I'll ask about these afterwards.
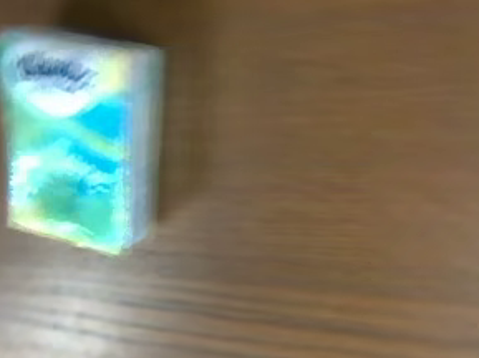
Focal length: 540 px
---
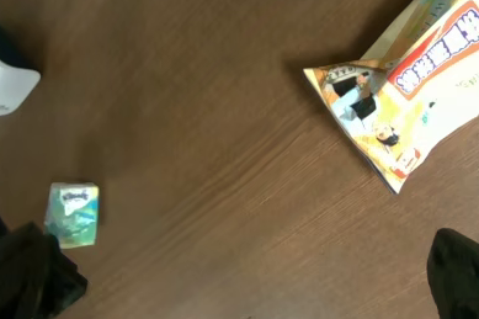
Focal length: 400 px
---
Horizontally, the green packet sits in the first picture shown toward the left.
